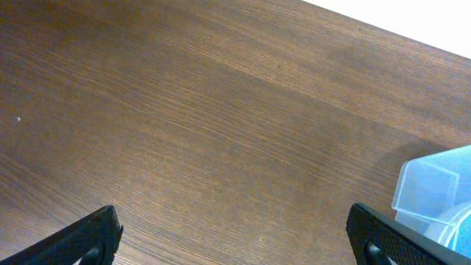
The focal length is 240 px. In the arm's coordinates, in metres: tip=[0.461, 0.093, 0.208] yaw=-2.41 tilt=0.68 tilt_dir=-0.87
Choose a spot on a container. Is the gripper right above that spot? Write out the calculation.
Container: pixel (432, 195)
Where the gripper would land: (231, 197)
Error right in the picture ≈ 0.260 m
Error up in the picture ≈ 0.003 m
Picture right, in the arm's axes = (cos(yaw), sin(yaw)) = (cos(-2.41), sin(-2.41)) = (-0.744, -0.668)
Picture up, in the arm's axes = (-sin(yaw), cos(yaw)) = (0.668, -0.744)
Move = error right * picture right + error up * picture up = 0.260 * (-0.744, -0.668) + 0.003 * (0.668, -0.744) = (-0.191, -0.176) m
New position = tip + move = (0.461, 0.093) + (-0.191, -0.176) = (0.270, -0.083) m
Distance to move = sqrt((-0.191)^2 + (-0.176)^2) = 0.260 m
Lined up (within 0.02 m)? 0.260 >= 0.02, so no
